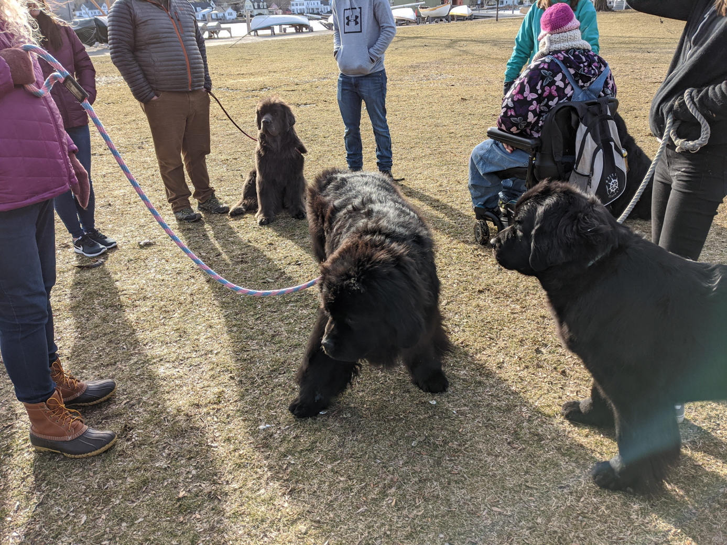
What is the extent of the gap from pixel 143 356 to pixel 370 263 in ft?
6.60

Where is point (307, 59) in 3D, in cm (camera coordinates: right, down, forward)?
(-257, -977, 2066)

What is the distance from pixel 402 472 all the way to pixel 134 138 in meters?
8.96

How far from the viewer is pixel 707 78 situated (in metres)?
2.09

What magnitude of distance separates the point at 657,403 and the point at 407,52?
873 inches

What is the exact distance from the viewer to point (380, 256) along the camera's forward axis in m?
2.09

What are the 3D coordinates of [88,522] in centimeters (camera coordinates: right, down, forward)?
(-125, 113, 204)

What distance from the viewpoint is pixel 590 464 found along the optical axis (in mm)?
2205

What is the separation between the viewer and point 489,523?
196cm

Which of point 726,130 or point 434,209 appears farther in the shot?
point 434,209

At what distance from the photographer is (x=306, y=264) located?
4297 millimetres

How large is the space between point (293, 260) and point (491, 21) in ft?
122

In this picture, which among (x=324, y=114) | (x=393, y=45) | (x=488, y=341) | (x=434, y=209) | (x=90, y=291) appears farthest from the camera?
(x=393, y=45)

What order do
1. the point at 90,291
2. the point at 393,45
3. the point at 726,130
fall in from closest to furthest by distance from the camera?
the point at 726,130 → the point at 90,291 → the point at 393,45

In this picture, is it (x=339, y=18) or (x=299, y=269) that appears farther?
(x=339, y=18)

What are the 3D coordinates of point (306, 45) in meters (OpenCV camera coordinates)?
(-3.48, -13.96, 27.69)

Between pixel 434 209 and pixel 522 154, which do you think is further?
pixel 434 209

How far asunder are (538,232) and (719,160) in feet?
3.15

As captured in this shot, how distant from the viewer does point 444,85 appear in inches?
504

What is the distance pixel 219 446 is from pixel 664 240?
2.63m

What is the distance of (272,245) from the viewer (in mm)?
4746

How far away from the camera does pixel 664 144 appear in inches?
91.2

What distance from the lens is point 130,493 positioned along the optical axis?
2.17 m
